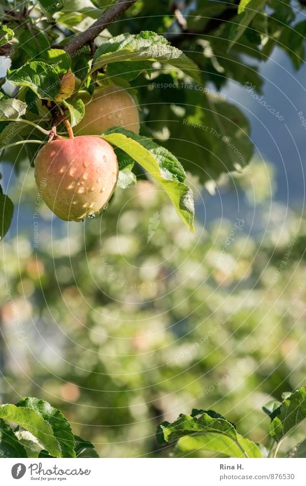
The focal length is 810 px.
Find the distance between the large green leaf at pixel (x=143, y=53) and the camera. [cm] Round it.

68 cm

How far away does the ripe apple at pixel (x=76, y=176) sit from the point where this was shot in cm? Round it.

67 cm

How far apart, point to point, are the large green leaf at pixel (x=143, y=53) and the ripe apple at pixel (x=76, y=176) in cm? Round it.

12 cm

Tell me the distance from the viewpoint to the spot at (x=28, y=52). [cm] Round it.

77 cm

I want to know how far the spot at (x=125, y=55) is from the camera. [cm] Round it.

69 cm

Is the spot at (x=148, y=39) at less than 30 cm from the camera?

no

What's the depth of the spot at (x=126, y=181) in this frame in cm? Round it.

73 cm

